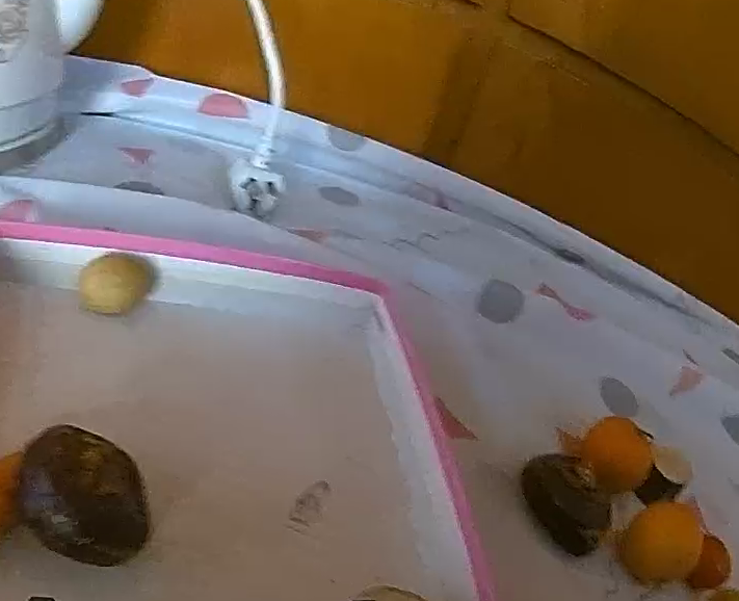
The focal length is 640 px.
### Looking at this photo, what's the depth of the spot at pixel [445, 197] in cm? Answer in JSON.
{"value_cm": 50}

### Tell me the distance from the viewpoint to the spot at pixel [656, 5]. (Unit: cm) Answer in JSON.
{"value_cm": 44}

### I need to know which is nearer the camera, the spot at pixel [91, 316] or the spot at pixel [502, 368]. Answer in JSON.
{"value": "spot at pixel [91, 316]"}

